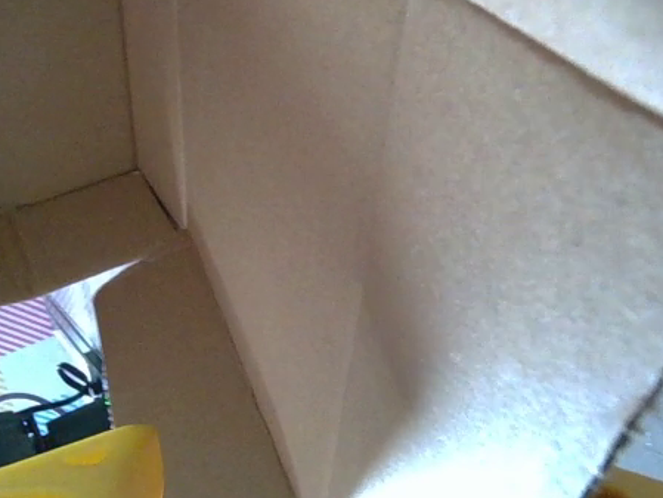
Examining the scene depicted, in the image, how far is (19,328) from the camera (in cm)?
72.2

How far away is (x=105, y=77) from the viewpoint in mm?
245

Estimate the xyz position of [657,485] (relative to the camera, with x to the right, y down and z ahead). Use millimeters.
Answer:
(38, 28, 72)

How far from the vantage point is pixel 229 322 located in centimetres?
20.7

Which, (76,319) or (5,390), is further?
(5,390)

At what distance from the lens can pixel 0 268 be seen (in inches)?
9.11

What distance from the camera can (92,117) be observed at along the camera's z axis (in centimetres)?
25.1

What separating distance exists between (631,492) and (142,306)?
18.0 centimetres

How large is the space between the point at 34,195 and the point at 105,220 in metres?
0.034

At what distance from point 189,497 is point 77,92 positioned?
0.570 ft

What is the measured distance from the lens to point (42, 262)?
23.9 centimetres

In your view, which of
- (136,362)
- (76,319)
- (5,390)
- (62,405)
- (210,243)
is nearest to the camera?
(136,362)

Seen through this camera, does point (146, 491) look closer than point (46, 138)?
Yes

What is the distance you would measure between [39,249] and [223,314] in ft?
0.315

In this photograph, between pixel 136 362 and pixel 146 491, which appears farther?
pixel 136 362

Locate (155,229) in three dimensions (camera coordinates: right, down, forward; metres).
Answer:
(-0.080, -0.009, 0.259)

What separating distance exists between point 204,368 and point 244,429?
0.027 metres

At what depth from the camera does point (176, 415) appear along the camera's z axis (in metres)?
0.180

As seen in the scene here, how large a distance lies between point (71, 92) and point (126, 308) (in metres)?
0.099

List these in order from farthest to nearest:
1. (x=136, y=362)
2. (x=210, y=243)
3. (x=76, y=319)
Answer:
(x=76, y=319)
(x=210, y=243)
(x=136, y=362)

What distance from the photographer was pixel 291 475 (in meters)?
0.169

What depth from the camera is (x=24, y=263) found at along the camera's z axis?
237 millimetres

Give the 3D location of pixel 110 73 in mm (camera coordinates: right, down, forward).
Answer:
(-97, -77, 245)
